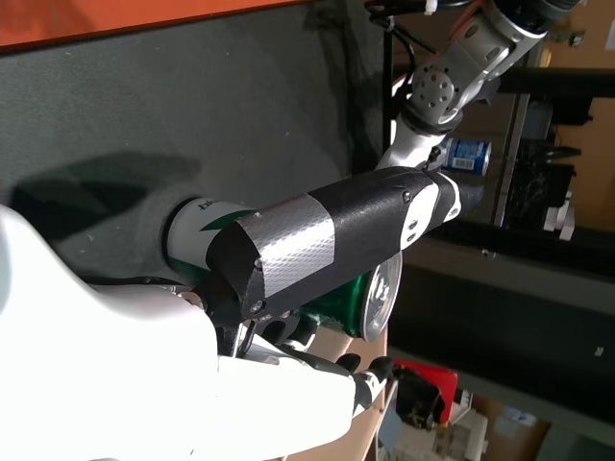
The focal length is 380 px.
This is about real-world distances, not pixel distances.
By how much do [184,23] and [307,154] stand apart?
17.0 centimetres

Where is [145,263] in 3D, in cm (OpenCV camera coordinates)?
(-9.5, 1.8, 21.8)

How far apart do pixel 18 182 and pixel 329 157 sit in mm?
288

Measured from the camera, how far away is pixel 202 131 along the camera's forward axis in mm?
235

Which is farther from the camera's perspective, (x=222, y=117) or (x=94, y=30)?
(x=222, y=117)

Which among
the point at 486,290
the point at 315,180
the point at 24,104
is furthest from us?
the point at 486,290

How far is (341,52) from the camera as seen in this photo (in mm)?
372

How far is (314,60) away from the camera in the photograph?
33.3cm

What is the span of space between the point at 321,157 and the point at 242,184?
0.412 feet

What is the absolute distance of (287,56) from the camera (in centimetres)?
29.7

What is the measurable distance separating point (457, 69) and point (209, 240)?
0.261 metres

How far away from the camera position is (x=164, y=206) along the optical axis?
221 millimetres

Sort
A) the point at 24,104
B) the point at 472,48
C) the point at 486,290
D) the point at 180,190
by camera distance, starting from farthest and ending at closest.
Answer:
the point at 486,290 > the point at 472,48 > the point at 180,190 > the point at 24,104

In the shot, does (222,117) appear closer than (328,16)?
Yes

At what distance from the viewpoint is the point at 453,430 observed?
148.53 inches

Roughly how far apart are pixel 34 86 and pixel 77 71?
0.020 meters

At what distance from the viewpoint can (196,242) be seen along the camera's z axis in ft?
0.695

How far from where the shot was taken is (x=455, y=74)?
0.330m

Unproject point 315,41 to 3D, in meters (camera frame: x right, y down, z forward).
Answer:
(0.004, -0.167, 0.328)

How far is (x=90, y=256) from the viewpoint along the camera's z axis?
0.187 metres

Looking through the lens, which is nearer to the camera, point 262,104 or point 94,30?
point 94,30

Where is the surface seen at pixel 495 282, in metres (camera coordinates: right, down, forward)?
(1.212, 0.327, 2.471)

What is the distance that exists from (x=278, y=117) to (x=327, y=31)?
0.346 ft
